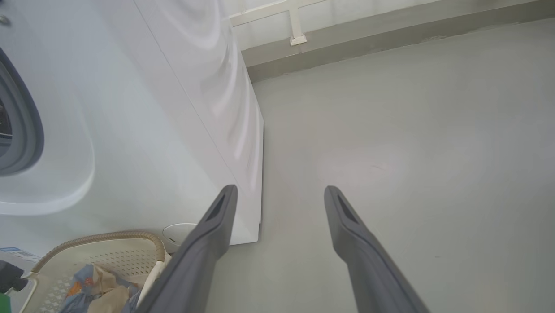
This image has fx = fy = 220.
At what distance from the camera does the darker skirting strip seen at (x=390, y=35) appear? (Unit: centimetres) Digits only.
91.9
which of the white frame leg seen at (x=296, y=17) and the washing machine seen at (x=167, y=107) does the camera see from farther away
white frame leg
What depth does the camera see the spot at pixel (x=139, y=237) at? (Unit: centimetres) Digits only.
37.5
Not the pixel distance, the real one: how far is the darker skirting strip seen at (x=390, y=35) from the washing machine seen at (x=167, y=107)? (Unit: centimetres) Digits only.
100.0
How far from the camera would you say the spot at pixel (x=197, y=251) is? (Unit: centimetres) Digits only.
6.8
